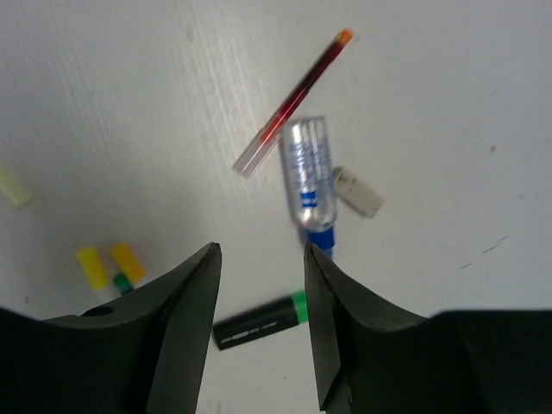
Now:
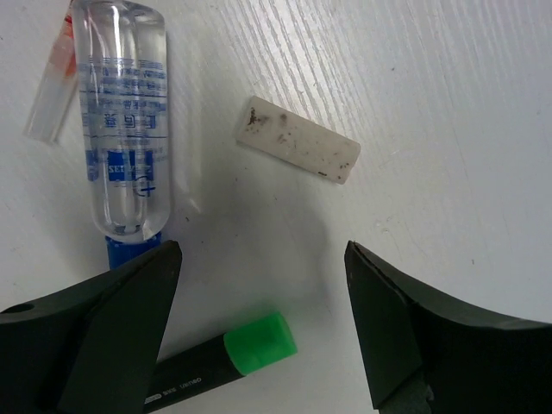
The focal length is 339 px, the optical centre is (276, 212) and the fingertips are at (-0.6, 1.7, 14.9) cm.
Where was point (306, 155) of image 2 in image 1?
[359, 201]
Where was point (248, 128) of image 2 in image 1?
[338, 182]
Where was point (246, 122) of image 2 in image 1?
[337, 180]
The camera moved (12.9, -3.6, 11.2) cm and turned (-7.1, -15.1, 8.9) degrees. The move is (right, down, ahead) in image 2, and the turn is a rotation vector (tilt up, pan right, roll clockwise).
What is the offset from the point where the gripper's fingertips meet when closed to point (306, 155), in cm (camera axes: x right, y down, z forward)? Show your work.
In image 1: (359, 201)
Lens distortion: small
Without the rotation = (359, 201) rotated by (7.1, 15.1, -8.9) degrees = (458, 133)
Shift in x = 458 − 306 = 152 px
Pixels from centre = 458 − 276 = 182 px
Depth = (focal length × move right − pixels from centre × move ahead) ÷ shift = (339 × 12.9 − 182 × 11.2) ÷ 152 = (4373.1 − 2038.4) ÷ 152 = 2334.7 ÷ 152 = 15.4 cm
Right of the camera = (x − centre x) × depth ÷ focal length = (306 − 276) × 15.4 ÷ 339 = 1.4 cm
Down from the camera = (y − centre y) × depth ÷ focal length = (155 − 212) × 15.4 ÷ 339 = -2.6 cm
Offset = (right, down, depth) − fingertips = (1.4, -2.6, 15.4) − (-0.6, 1.7, 14.9) = (2.0, -4.3, 0.5) cm
Would closing now pinch that exact spot? no
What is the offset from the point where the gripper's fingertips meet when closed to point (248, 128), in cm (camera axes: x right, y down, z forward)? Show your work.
In image 1: (338, 182)
Lens distortion: small
Without the rotation = (338, 182) rotated by (7.1, 15.1, -8.9) degrees = (430, 116)
Shift in x = 430 − 248 = 182 px
Pixels from centre = 430 − 276 = 154 px
Depth = (focal length × move right − pixels from centre × move ahead) ÷ shift = (339 × 12.9 − 154 × 11.2) ÷ 182 = (4373.1 − 1724.8) ÷ 182 = 2648.3 ÷ 182 = 14.6 cm
Right of the camera = (x − centre x) × depth ÷ focal length = (248 − 276) × 14.6 ÷ 339 = -1.2 cm
Down from the camera = (y − centre y) × depth ÷ focal length = (128 − 212) × 14.6 ÷ 339 = -3.6 cm
Offset = (right, down, depth) − fingertips = (-1.2, -3.6, 14.6) − (-0.6, 1.7, 14.9) = (-0.6, -5.3, -0.3) cm
Would closing now pinch that exact spot? no
